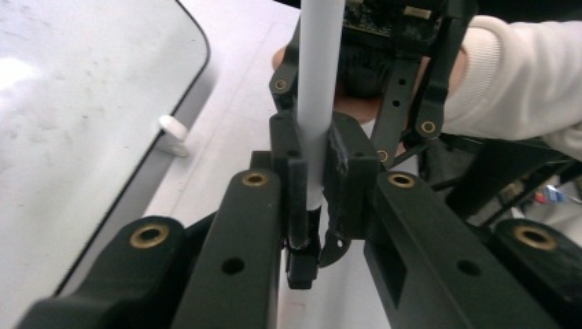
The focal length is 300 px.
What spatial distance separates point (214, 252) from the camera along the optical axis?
5.7 centimetres

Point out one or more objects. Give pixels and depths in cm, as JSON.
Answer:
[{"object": "small white peg", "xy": [170, 130], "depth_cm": 21.9}, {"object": "grey barrel", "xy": [319, 67], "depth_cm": 9.0}]

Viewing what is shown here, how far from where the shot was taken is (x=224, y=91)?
306 millimetres

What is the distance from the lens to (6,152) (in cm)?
14.6

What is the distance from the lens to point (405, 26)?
134mm

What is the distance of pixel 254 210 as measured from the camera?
6.9cm

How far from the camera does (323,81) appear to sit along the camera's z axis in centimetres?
9.4

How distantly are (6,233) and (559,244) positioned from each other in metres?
0.205

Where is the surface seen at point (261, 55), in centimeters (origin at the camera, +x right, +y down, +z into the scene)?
(-3.6, -13.1, 35.6)

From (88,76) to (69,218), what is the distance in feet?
0.295

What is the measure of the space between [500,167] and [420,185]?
1.426ft

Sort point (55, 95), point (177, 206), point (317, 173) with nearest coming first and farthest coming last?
point (317, 173)
point (55, 95)
point (177, 206)

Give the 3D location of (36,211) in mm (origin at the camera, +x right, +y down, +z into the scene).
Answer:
(-129, 24, 149)

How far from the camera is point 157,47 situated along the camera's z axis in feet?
0.770

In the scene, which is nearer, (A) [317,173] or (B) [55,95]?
(A) [317,173]

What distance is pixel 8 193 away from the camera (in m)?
0.143

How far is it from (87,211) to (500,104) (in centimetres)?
30.4

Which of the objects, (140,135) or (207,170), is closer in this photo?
(140,135)
